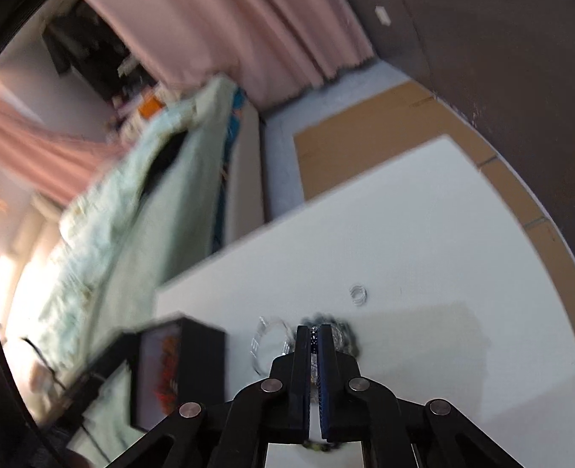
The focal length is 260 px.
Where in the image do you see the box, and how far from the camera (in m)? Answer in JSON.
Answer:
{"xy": [179, 357], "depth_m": 0.193}

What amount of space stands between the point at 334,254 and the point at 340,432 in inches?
6.68

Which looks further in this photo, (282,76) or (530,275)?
(282,76)

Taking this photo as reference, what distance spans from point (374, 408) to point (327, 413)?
0.046ft

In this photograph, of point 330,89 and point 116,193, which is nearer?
point 116,193

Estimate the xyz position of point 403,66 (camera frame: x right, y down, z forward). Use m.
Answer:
(0.535, -0.848, 1.011)

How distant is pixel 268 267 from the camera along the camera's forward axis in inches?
10.17

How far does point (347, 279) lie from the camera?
201mm

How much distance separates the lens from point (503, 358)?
0.338ft

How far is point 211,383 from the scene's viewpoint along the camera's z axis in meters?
0.21

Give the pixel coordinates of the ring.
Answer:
(358, 293)

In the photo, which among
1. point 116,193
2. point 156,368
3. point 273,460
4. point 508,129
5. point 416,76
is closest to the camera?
point 273,460

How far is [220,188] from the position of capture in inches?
30.39

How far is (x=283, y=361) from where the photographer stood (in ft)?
0.30

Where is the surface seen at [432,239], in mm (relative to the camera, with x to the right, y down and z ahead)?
(107, 1, 173)

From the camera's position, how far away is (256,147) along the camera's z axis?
1.16 m

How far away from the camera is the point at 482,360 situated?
11.1 cm

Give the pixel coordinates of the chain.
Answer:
(314, 339)

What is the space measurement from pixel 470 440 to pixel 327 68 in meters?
1.63

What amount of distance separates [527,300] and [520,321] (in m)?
0.01
